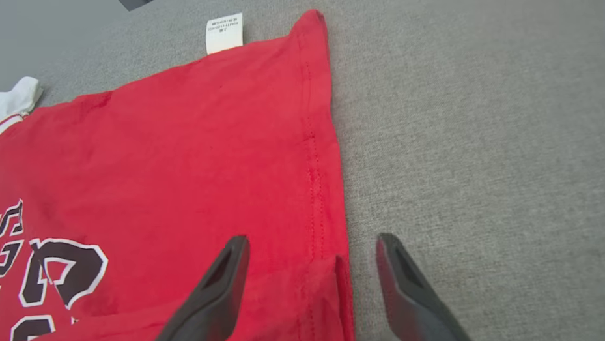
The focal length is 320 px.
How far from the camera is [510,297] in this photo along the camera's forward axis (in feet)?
0.37

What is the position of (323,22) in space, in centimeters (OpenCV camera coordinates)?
(1.3, -8.7, 20.5)

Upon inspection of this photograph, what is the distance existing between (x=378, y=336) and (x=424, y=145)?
87 mm

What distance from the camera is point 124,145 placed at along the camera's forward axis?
21.2 cm

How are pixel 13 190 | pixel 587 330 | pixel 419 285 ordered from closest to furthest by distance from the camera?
pixel 419 285, pixel 587 330, pixel 13 190

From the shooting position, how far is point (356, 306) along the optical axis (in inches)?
5.00

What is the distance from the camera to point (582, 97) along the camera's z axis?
0.14m

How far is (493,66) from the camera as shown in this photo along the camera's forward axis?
162 millimetres

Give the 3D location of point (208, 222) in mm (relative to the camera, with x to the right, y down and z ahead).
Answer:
(-48, 26, 162)

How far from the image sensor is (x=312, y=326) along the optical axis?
0.12 m

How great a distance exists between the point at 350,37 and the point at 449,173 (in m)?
0.10

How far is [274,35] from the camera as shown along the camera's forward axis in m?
0.22

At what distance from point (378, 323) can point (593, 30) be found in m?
0.17

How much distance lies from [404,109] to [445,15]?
66 mm

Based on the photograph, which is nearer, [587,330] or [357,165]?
[587,330]

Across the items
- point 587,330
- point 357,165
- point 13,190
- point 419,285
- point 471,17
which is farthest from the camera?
point 13,190

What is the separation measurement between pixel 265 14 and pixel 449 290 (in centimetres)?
21.2

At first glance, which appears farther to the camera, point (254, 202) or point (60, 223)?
point (60, 223)

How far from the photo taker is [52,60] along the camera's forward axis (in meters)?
0.34

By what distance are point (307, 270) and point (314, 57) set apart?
122mm

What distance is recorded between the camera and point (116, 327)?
14.8 centimetres

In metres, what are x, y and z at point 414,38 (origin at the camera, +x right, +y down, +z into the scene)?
(0.061, -0.071, 0.185)

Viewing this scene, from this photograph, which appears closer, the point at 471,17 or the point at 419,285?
the point at 419,285
